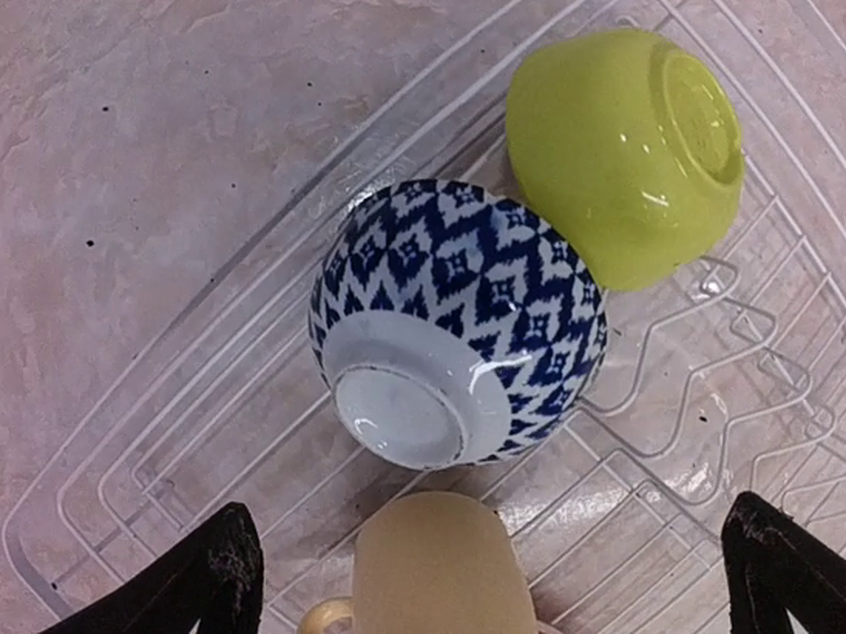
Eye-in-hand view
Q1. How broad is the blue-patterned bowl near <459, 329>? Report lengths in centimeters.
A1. 9.7

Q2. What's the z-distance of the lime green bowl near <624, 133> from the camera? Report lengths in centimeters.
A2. 17.2

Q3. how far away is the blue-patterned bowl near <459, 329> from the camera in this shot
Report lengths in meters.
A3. 0.158

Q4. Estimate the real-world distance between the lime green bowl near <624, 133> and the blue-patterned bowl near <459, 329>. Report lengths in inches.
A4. 3.3

